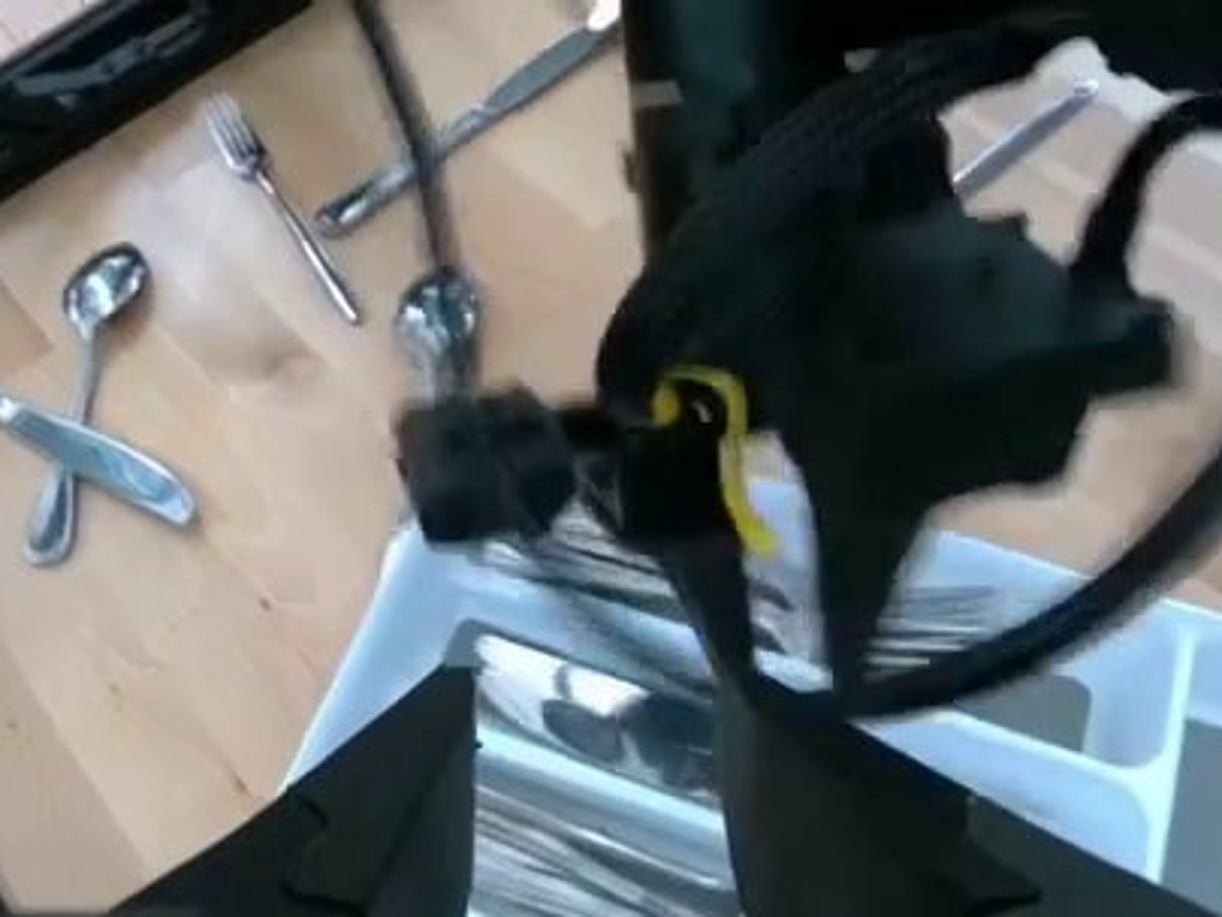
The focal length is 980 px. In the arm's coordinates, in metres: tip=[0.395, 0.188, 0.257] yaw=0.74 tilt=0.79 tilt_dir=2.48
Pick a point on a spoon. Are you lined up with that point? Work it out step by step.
Spoon: pixel (442, 312)
Where the gripper would land if lowered vertically: (669, 884)
Offset right in the image ≈ -0.093 m
Offset up in the image ≈ 0.260 m
Image right, in the arm's axes = (cos(yaw), sin(yaw)) = (cos(0.74), sin(0.74)) = (0.738, 0.674)
Image up, in the arm's axes = (-sin(yaw), cos(yaw)) = (-0.674, 0.738)
Move = offset right × image right + offset up × image up = -0.093 × (0.738, 0.674) + 0.260 × (-0.674, 0.738) = (-0.244, 0.129) m
Target = tip + move = (0.395, 0.188) + (-0.244, 0.129) = (0.151, 0.317) m
Length of the move = √((-0.244)² + 0.129²) = 0.276 m
Lined up (within 0.02 m)? 0.276 ≥ 0.02, so no
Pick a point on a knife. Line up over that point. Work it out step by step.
Knife: pixel (342, 215)
Where the gripper would land if lowered vertically: (669, 884)
Offset right in the image ≈ -0.147 m
Offset up in the image ≈ 0.327 m
Image right, in the arm's axes = (cos(yaw), sin(yaw)) = (cos(0.74), sin(0.74)) = (0.738, 0.674)
Image up, in the arm's axes = (-sin(yaw), cos(yaw)) = (-0.674, 0.738)
Move = offset right × image right + offset up × image up = -0.147 × (0.738, 0.674) + 0.327 × (-0.674, 0.738) = (-0.329, 0.142) m
Target = tip + move = (0.395, 0.188) + (-0.329, 0.142) = (0.066, 0.330) m
Length of the move = √((-0.329)² + 0.142²) = 0.358 m
Already lined up (within 0.02 m)? 0.358 ≥ 0.02, so no
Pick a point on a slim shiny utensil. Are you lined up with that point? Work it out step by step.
Slim shiny utensil: pixel (85, 450)
Where the gripper would land if lowered vertically: (669, 884)
Offset right in the image ≈ -0.257 m
Offset up in the image ≈ 0.193 m
Image right, in the arm's axes = (cos(yaw), sin(yaw)) = (cos(0.74), sin(0.74)) = (0.738, 0.674)
Image up, in the arm's axes = (-sin(yaw), cos(yaw)) = (-0.674, 0.738)
Move = offset right × image right + offset up × image up = -0.257 × (0.738, 0.674) + 0.193 × (-0.674, 0.738) = (-0.320, -0.031) m
Target = tip + move = (0.395, 0.188) + (-0.320, -0.031) = (0.075, 0.157) m
Length of the move = √((-0.320)² + (-0.031)²) = 0.321 m
Lined up (within 0.02 m)? 0.321 ≥ 0.02, so no
